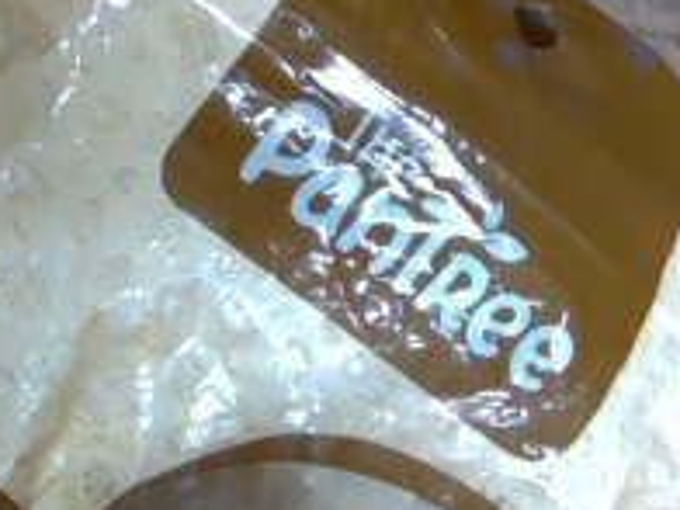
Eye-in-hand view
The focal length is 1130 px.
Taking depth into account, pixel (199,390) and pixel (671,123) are 8 centimeters apart.
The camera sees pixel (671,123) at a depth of 18 centimeters.
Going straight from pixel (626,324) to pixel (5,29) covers 10 centimeters.
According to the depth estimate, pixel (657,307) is 17 centimeters from the camera.
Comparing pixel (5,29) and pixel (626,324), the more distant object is pixel (626,324).
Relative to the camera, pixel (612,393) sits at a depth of 17 centimeters.
